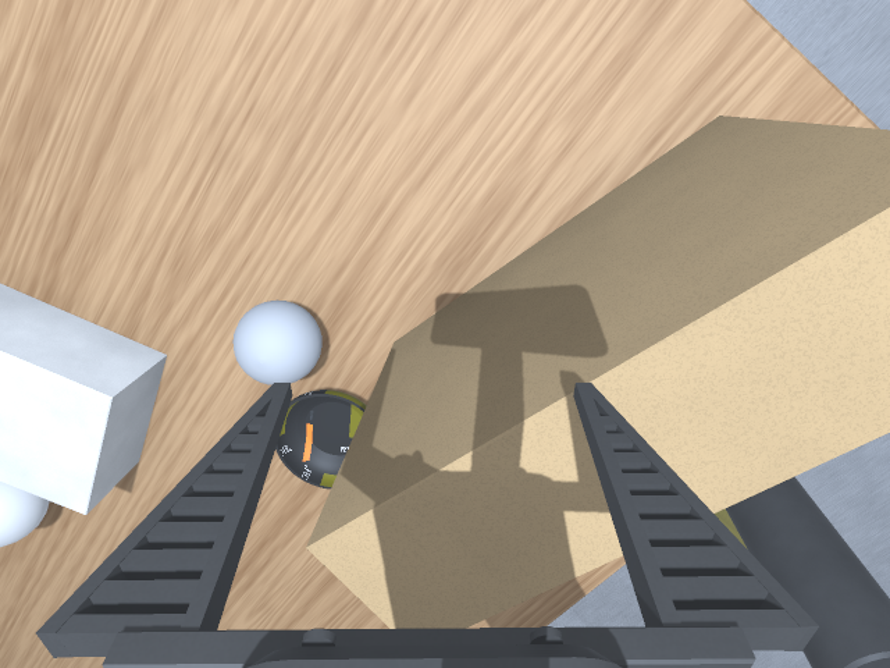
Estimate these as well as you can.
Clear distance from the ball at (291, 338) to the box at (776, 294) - 4.5cm
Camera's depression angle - 66 degrees
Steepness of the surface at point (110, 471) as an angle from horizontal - 90 degrees
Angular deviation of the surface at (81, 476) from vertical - 90 degrees
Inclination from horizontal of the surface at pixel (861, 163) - 90 degrees
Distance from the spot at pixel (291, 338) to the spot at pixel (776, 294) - 26.8cm
